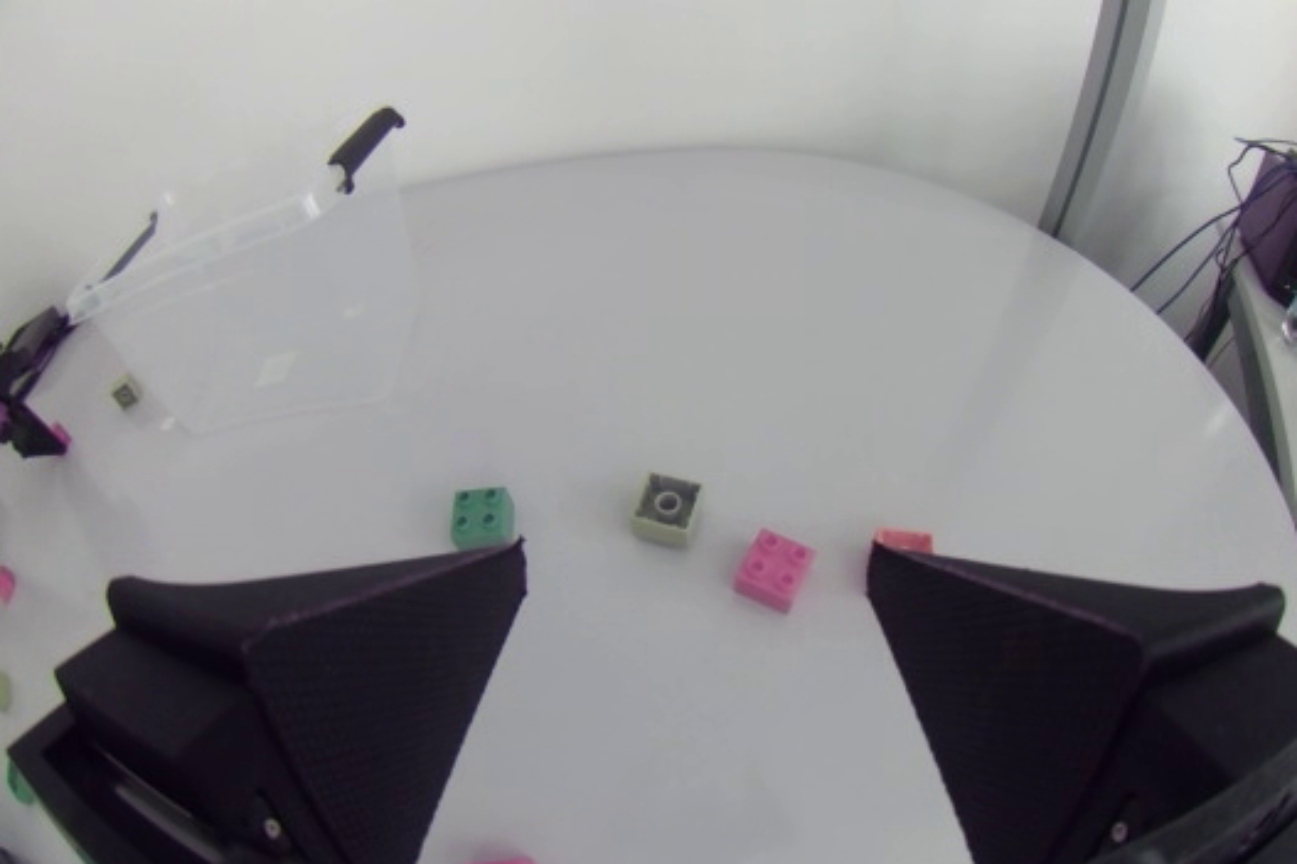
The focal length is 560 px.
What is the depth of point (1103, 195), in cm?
48.7
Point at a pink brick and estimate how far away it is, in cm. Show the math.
Pixel: (778, 562)
Edges: (758, 601), (789, 539)
Span in pixels = sqrt((789 - 758)**2 + (601 - 539)**2) = 69 px
Real span ~ 3.5 cm
Distance = focal length * real span / span in pixels = 560 * 3.5 / 69 = 28.4 cm
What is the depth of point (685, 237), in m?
0.502
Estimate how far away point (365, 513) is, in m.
0.305
